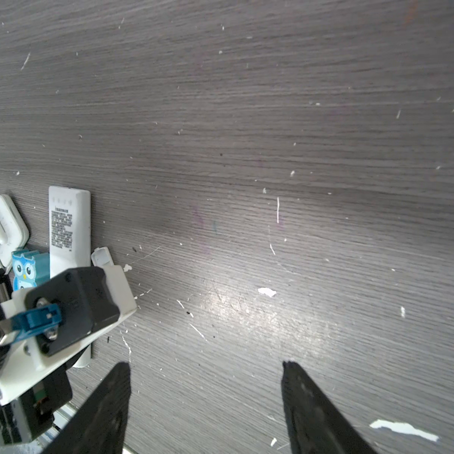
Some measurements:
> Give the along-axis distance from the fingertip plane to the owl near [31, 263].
About 18.3 cm, forward only.
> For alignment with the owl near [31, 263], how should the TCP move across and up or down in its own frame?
The in-plane displacement from the gripper axis to the owl near [31, 263] amounts to 19.7 cm to the left and 7.5 cm down.
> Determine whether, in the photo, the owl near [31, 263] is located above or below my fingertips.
In the photo, the owl near [31, 263] is above the fingertips.
